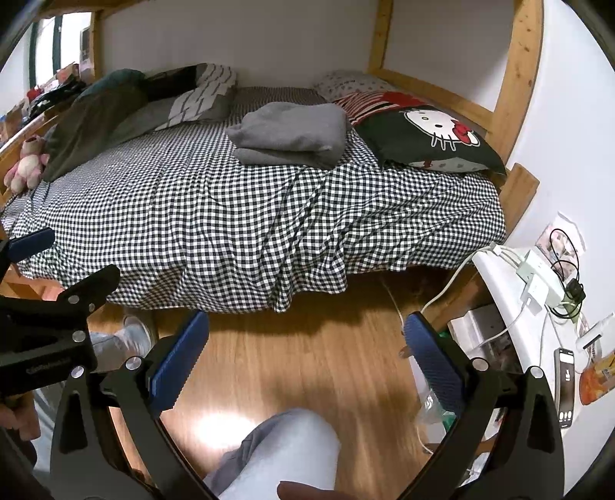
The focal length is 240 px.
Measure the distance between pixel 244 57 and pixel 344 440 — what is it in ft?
6.024

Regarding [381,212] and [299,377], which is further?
[299,377]

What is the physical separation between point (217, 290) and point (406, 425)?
2.139 ft

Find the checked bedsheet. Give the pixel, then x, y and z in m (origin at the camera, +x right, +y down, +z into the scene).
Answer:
(215, 215), at (-0.167, -0.065, 0.419)

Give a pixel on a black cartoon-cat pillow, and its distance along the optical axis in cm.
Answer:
(432, 132), 47.8 cm

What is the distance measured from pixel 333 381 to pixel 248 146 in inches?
25.64

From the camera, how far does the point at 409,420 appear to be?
0.530 metres

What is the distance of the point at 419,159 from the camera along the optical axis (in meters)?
0.476

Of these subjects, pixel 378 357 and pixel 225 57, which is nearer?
pixel 378 357

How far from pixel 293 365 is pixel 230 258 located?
1.347 feet

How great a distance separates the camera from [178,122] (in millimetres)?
681

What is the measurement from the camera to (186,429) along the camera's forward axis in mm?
472

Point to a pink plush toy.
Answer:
[27,164]

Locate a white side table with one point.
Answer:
[517, 296]

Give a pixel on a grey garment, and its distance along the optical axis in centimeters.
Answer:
(290,133), 43.4 centimeters

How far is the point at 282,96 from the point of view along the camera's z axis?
101.5 centimetres

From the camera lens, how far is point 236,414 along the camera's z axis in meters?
0.532

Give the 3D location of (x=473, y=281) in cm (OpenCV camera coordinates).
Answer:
(33.6, 6.1, 38.9)

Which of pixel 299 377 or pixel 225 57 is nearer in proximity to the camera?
pixel 299 377

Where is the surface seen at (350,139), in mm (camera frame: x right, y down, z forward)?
(129, -322, 626)

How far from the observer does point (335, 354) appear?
0.677 metres

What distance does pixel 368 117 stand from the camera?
2.195ft
